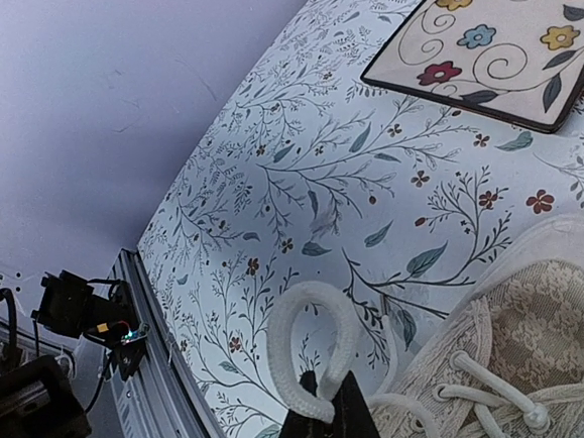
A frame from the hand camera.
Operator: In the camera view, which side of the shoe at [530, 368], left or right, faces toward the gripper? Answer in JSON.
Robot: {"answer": "left"}
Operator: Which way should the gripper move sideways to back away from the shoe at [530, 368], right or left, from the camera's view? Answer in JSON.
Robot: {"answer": "left"}
